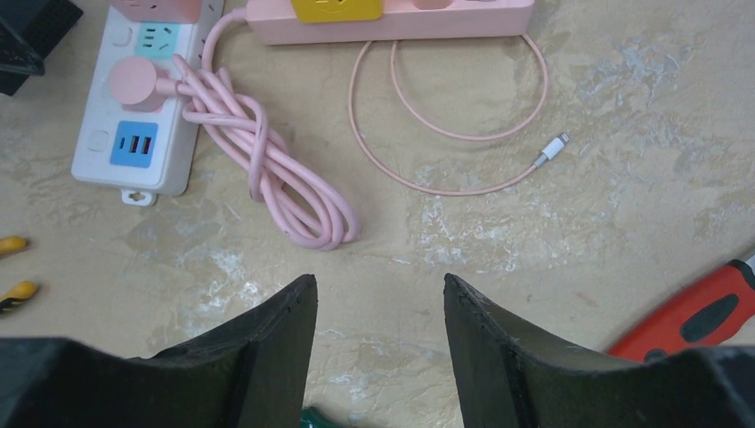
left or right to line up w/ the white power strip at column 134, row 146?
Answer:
left
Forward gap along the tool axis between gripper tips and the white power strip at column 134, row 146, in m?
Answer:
approx. 0.153 metres
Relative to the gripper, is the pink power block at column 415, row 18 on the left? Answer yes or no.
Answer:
no
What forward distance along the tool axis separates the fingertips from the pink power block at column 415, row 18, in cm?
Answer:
approx. 19.3 centimetres
